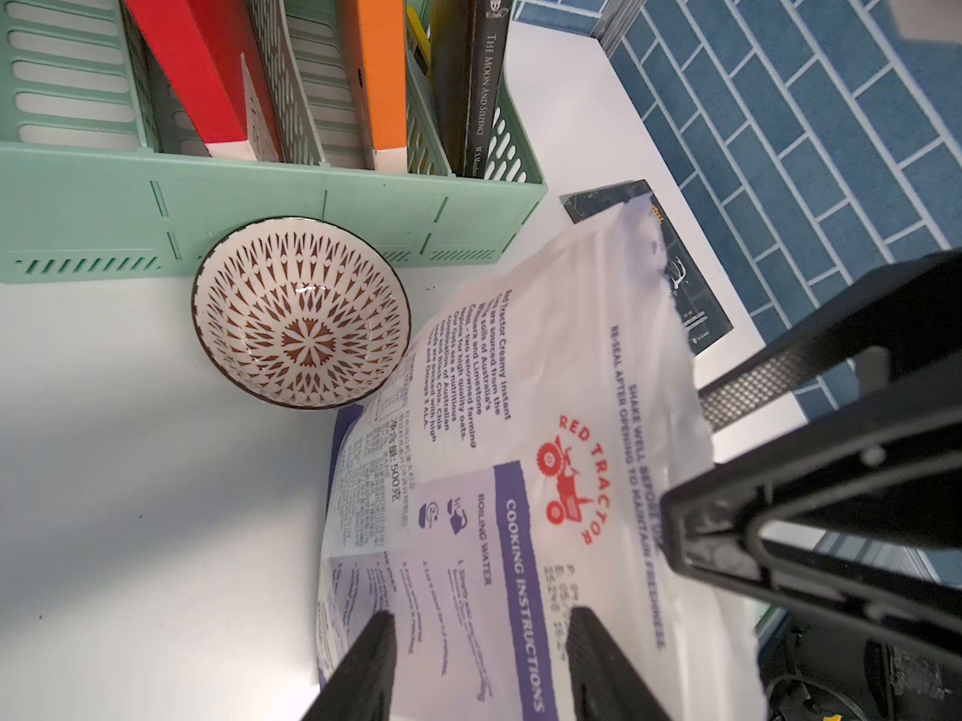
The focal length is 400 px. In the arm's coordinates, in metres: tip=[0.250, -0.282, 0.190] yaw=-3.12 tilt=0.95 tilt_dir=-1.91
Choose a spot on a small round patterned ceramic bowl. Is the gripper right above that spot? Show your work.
Small round patterned ceramic bowl: at (300, 311)
Spot straight below the gripper: (423, 603)
Offset right in the picture: about -0.055 m
Offset up in the picture: about 0.158 m
Picture right, in the arm's axes = (cos(yaw), sin(yaw)) = (cos(-3.12), sin(-3.12)) = (-1.000, -0.022)
Picture up, in the arm's axes = (-sin(yaw), cos(yaw)) = (0.022, -1.000)
Move = offset right * picture right + offset up * picture up = -0.055 * (-1.000, -0.022) + 0.158 * (0.022, -1.000) = (0.058, -0.157) m
New position = tip + move = (0.250, -0.282) + (0.058, -0.157) = (0.308, -0.439) m
Length of the move = sqrt(0.058^2 + (-0.157)^2) = 0.167 m
Lined up (within 0.02 m)? 0.167 >= 0.02, so no
